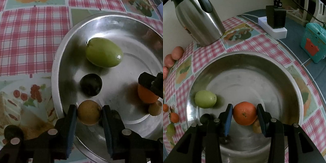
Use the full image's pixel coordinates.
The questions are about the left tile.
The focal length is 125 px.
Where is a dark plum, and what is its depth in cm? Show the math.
Location: (91, 84)
Edge pixels: (83, 93), (99, 76)
Apparent span = √((99 − 83)² + (93 − 76)²) = 23 px
True span ≈ 2.9 cm
Depth = focal length × true span ÷ apparent span = 125 × 2.9 ÷ 23 = 15.8 cm
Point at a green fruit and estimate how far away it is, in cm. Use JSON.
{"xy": [104, 52], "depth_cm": 15.0}
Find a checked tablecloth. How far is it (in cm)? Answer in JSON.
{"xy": [24, 34], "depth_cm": 16.2}
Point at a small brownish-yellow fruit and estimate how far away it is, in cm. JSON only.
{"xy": [88, 112], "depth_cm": 10.8}
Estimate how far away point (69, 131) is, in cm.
8.1
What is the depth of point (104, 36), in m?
0.190
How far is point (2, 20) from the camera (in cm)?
15.8
